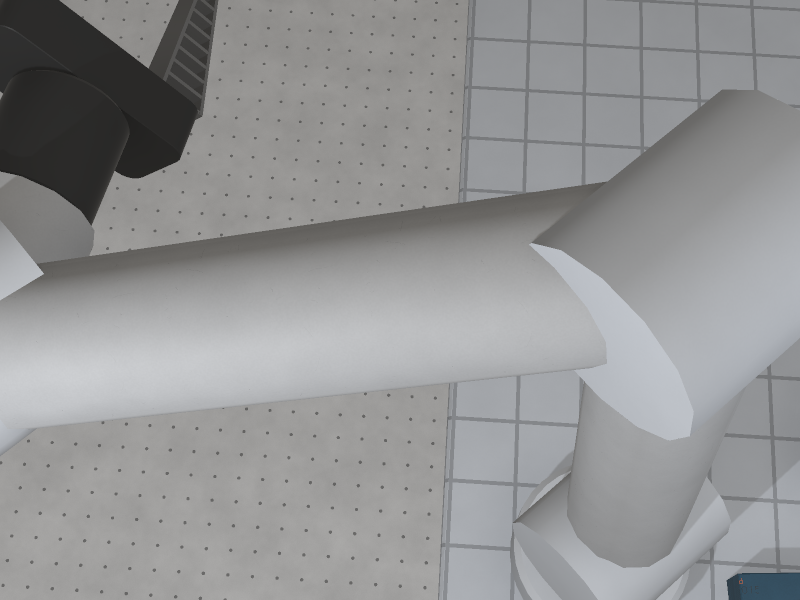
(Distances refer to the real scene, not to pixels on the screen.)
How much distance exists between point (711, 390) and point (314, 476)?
3.586 feet

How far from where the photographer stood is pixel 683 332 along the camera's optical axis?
0.383 meters

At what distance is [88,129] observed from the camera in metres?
0.531

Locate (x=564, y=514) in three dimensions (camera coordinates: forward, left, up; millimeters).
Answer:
(682, -90, -118)

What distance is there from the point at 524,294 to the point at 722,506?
32.9 centimetres

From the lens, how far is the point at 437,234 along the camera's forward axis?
0.428 metres

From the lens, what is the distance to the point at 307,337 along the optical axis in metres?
0.432

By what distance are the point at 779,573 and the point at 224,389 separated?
0.459 m

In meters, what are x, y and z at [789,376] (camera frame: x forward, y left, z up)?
(0.849, -0.266, -0.052)

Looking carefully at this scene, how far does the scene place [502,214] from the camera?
0.427 metres

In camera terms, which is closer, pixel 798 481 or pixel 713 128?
pixel 713 128

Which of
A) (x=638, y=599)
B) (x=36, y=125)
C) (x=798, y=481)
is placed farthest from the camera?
(x=798, y=481)

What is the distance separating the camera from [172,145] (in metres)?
0.569

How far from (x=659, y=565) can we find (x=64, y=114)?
39.2cm

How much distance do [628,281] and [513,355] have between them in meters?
0.057

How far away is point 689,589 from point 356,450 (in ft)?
2.331

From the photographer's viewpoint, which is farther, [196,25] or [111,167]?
[196,25]

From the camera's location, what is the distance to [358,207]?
158.1 centimetres

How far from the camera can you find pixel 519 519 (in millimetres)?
707

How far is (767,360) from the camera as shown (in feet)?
1.353

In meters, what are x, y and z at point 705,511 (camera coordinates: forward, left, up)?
(0.684, -0.168, -0.116)

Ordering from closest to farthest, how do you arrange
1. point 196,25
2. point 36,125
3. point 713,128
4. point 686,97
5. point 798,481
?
point 713,128 < point 36,125 < point 196,25 < point 798,481 < point 686,97

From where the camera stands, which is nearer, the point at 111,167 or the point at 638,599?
the point at 111,167
